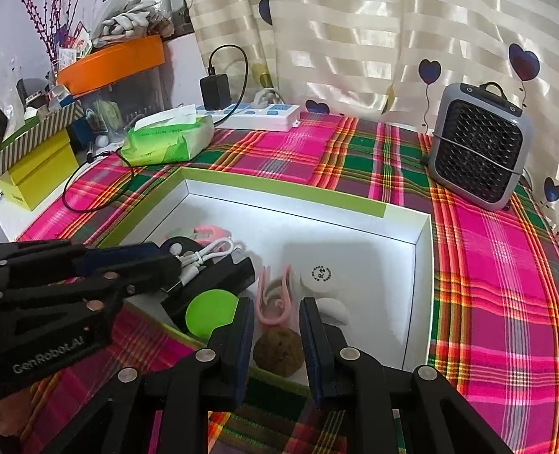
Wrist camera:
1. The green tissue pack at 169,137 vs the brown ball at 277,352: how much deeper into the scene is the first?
0.210 meters.
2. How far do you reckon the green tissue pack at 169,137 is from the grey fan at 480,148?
Around 0.401 meters.
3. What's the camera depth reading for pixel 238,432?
Around 0.110 meters.
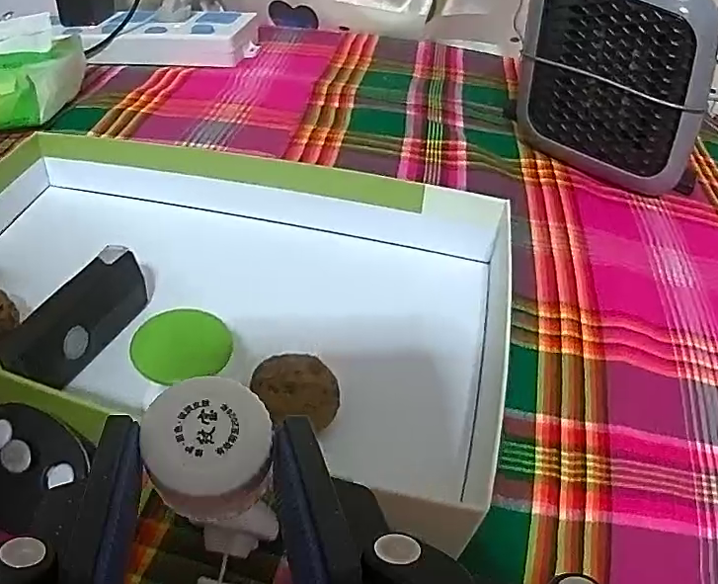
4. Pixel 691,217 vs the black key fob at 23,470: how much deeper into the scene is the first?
0.187 meters.
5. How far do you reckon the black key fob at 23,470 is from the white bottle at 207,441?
Around 0.084 meters.
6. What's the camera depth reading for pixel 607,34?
Around 0.305 meters.
